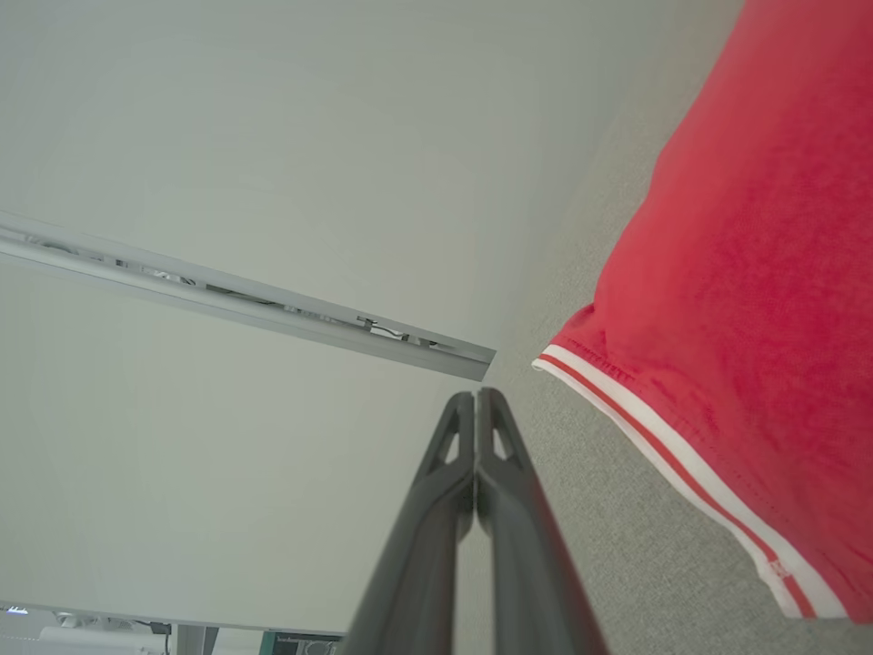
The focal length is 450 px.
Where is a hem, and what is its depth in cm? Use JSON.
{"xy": [805, 597], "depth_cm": 12.3}
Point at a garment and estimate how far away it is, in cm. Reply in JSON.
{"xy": [809, 335], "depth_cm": 12.0}
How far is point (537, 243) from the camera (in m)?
0.723
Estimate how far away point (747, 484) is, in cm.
13.5
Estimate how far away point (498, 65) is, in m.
0.583
